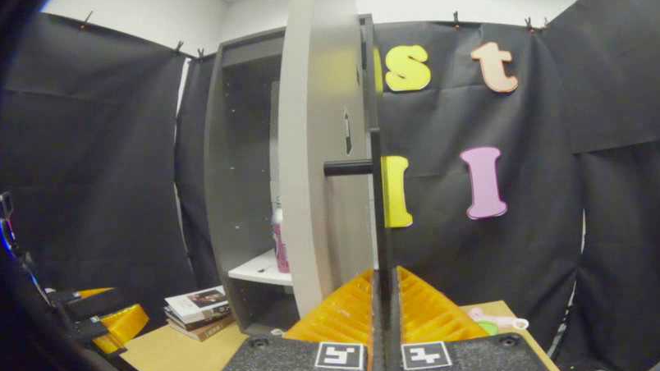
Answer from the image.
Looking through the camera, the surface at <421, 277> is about 97.9 centimeters away.
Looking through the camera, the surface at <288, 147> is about 12.8 centimeters away.
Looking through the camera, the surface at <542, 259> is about 80.2 centimeters away.
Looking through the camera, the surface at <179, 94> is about 117.4 centimeters away.
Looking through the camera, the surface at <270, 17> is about 139.8 centimeters away.
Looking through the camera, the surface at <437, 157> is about 95.4 centimeters away.
